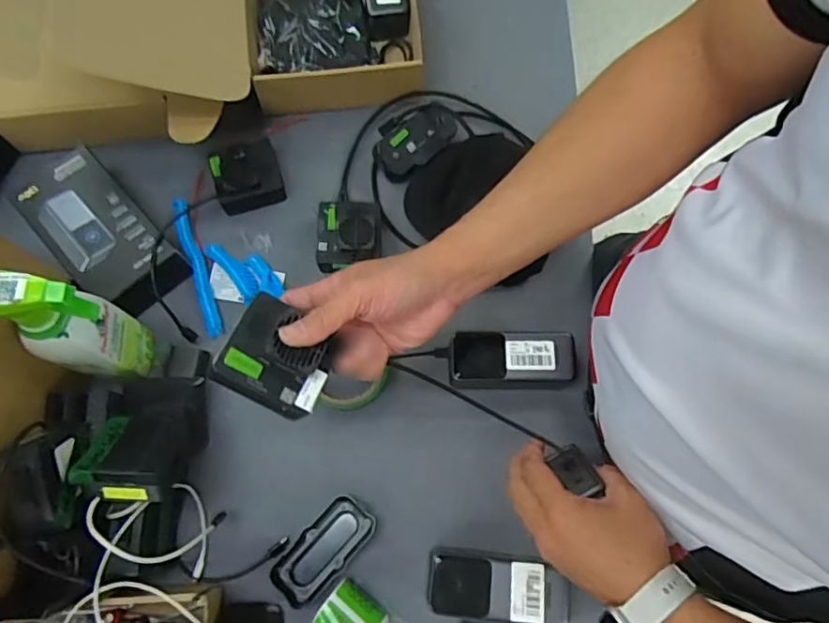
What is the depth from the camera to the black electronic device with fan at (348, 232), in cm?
65.1
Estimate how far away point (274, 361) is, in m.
0.401
